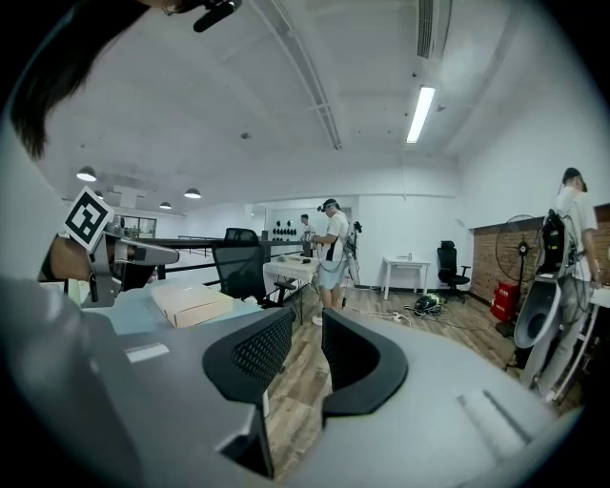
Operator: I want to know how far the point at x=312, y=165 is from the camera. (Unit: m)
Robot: Approx. 3.39 meters.
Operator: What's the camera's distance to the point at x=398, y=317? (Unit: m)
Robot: Approx. 1.67 meters.
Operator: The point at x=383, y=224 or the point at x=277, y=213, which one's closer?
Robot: The point at x=383, y=224.
